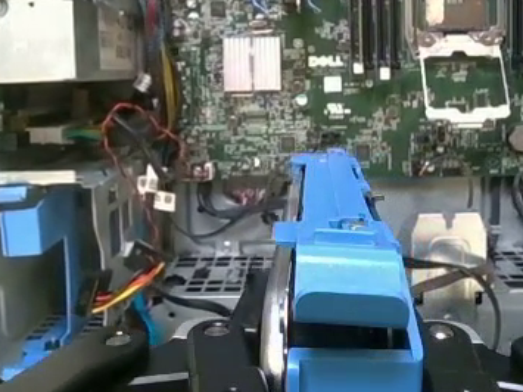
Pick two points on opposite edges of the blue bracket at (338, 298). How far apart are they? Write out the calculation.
Real size ≈ 2.0 cm
Opposite edges: (292, 301), (408, 294)
Size in the image = √((408 - 292)² + (301 - 294)²) = 116 px
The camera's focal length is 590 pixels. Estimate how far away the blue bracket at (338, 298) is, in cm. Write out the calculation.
Distance from the camera = focal length × real size / size in the image = 590 × 2.0 / 116 = 10.2 cm
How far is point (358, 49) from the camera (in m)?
0.45
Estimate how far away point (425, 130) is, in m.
0.46
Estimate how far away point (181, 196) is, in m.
0.48
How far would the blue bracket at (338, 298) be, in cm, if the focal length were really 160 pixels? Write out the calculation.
Distance from the camera = focal length × real size / size in the image = 160 × 2.0 / 116 = 2.8 cm
